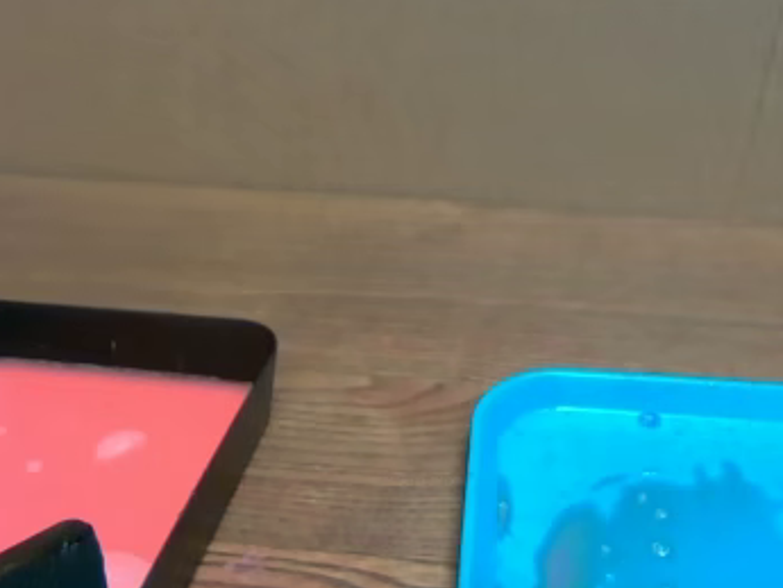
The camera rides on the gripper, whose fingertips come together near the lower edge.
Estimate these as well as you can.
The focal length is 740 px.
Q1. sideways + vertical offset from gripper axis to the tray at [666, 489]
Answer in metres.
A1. right 0.093, down 0.152

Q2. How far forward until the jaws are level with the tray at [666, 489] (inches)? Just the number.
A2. 7.6

